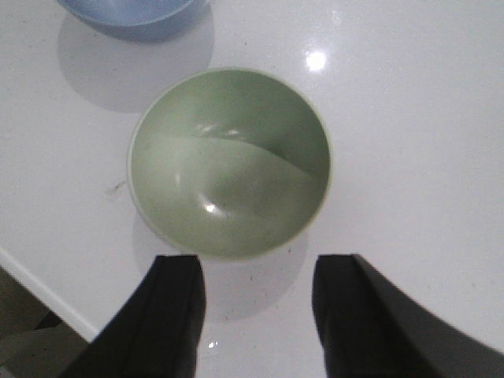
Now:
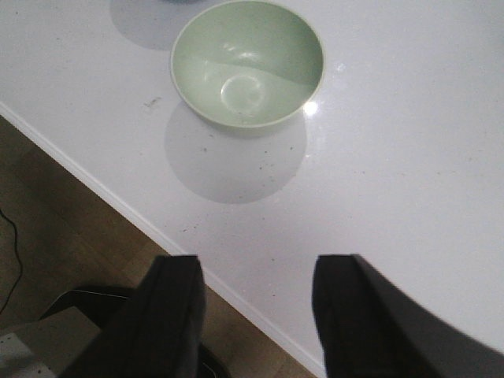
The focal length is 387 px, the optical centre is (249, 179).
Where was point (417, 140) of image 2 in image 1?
[447, 234]
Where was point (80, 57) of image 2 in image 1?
[23, 126]
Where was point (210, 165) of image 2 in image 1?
hidden
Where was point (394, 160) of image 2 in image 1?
[418, 262]
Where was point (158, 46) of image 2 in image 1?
[120, 107]
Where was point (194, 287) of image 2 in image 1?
on the gripper
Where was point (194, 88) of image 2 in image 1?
[164, 183]
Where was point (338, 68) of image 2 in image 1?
[348, 134]
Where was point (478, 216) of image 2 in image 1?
out of view
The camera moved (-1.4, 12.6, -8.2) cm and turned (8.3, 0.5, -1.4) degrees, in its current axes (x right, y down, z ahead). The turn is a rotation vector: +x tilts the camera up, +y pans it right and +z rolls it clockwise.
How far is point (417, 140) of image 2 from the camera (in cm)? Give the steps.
Same point in image 1: (447, 234)
Lens distortion: small
Corrected for the turn = (447, 234) rotated by (-8.3, -0.5, 1.4) degrees = (447, 297)
Shift in y = 297 - 140 = 157 px
Pixels from centre = 297 - 179 = 118 px
Depth = (focal length · move down - pixels from centre · move ahead) / shift = (387 · 12.6 - 118 · (-8.2)) / 157 = (4876.2 - (-967.6)) / 157 = 5843.8 / 157 = 37.2 cm
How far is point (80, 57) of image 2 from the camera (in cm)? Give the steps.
Same point in image 1: (23, 126)
Lens distortion: small
Corrected for the turn = (23, 126) rotated by (-8.3, -0.5, 1.4) degrees = (21, 177)
Shift in y = 177 - 57 = 120 px
Pixels from centre = 177 - 179 = -2 px
Depth = (focal length · move down - pixels from centre · move ahead) / shift = (387 · 12.6 - (-2) · (-8.2)) / 120 = (4876.2 - 16.4) / 120 = 4859.8 / 120 = 40.5 cm
